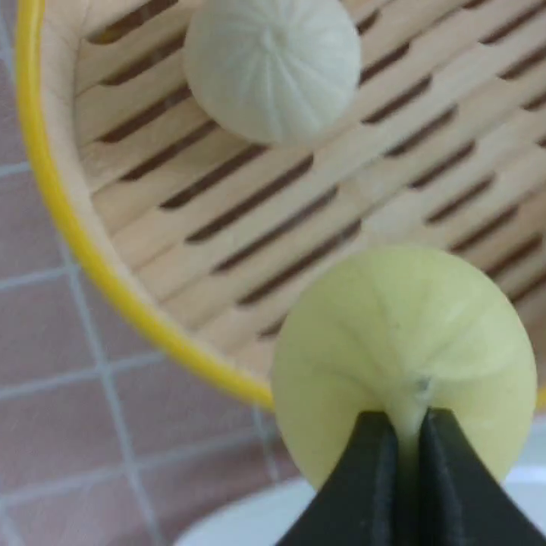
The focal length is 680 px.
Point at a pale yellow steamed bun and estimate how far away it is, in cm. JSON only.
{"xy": [403, 334], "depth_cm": 12.3}
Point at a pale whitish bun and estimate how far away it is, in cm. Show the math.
Location: (272, 69)
Edge pixels: (186, 73), (360, 73)
Size in pixels = 360 - 186 = 174 px
Actual size ≈ 5.3 cm
Distance from the camera = focal length × actual size / size in pixels = 680 × 5.3 / 174 = 20.7 cm
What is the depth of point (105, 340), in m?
0.248
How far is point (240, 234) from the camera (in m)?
0.221
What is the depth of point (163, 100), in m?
0.218
